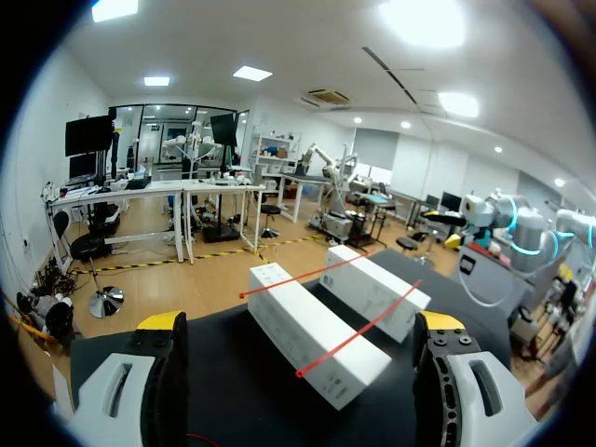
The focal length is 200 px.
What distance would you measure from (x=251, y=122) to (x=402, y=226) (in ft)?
14.491

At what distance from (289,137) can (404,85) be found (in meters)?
3.126

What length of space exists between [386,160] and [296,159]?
2.356m

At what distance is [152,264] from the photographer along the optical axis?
151.5 centimetres

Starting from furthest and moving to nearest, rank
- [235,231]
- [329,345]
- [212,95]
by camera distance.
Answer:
[212,95] > [235,231] > [329,345]

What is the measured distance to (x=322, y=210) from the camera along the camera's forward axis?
11.898 ft

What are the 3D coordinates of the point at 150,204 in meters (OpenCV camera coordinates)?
(-2.800, -0.474, 2.818)

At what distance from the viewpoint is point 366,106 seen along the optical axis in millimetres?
3510

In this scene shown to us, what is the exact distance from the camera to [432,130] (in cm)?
319.1

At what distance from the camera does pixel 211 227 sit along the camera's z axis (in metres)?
2.409

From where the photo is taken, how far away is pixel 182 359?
0.203 ft

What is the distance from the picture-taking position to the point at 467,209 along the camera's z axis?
13.38 inches

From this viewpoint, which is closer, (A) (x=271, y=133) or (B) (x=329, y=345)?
(B) (x=329, y=345)

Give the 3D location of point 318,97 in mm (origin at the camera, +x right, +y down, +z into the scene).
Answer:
(350, -2867, 3554)

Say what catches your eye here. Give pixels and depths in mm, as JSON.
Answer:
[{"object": "boxes", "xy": [280, 308], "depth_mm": 284}]

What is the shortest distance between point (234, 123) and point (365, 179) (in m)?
4.171

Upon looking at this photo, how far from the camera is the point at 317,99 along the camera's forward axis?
3.723 metres

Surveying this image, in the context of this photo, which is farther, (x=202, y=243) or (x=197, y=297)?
(x=202, y=243)
